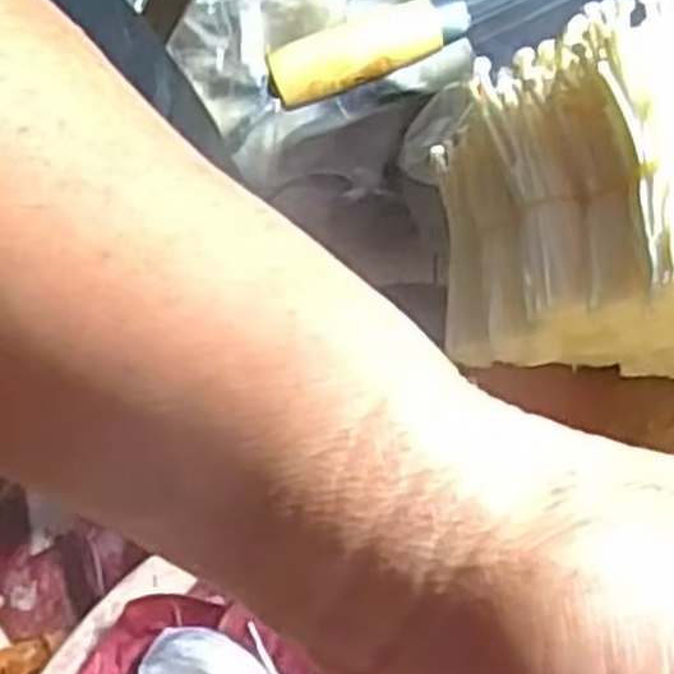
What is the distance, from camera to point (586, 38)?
0.340 metres

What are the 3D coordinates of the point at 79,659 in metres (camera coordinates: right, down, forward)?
(-0.121, 0.152, 0.499)

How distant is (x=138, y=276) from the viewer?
16.3 centimetres

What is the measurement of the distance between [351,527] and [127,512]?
46 millimetres

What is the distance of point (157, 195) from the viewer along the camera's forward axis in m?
0.170

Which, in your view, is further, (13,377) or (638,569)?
(13,377)

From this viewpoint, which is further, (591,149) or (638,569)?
(591,149)

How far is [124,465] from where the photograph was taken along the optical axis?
0.171m

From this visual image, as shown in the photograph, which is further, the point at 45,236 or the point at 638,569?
the point at 45,236

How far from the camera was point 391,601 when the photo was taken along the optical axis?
0.493 feet

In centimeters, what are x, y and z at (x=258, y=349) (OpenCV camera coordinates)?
(-1.2, 0.2, 15.8)

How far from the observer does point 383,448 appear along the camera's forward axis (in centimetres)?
15.1

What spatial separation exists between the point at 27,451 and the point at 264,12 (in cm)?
51.8

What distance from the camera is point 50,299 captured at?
6.47 inches

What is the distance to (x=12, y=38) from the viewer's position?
17.9 centimetres

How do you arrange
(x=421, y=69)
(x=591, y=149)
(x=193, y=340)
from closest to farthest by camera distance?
1. (x=193, y=340)
2. (x=591, y=149)
3. (x=421, y=69)

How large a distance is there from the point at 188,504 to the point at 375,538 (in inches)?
1.36

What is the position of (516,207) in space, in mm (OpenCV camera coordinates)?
(68, -49, 377)

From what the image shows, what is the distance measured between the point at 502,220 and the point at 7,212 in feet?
0.827

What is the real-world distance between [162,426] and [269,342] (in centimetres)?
2.2

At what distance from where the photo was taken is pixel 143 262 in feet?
0.538

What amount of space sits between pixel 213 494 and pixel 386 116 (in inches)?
20.29

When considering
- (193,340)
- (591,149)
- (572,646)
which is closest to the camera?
(572,646)
